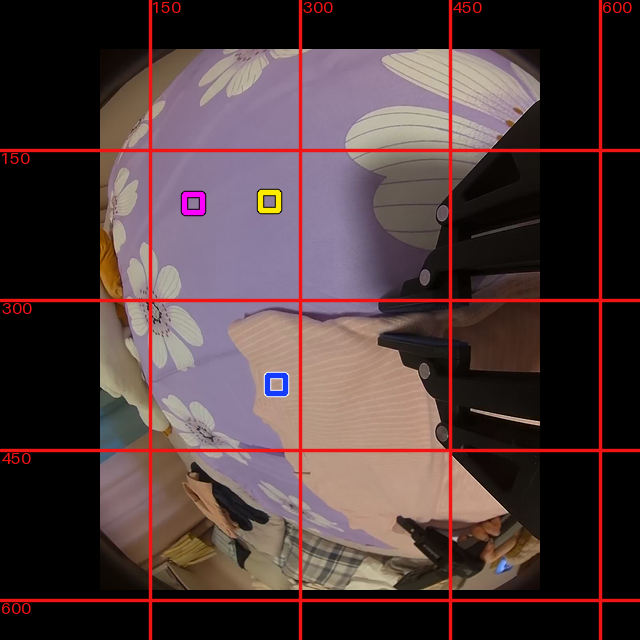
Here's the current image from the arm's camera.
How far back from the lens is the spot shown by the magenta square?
about 15.7 centimetres
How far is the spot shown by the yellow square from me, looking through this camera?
about 12.3 centimetres
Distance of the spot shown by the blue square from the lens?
about 17.2 centimetres
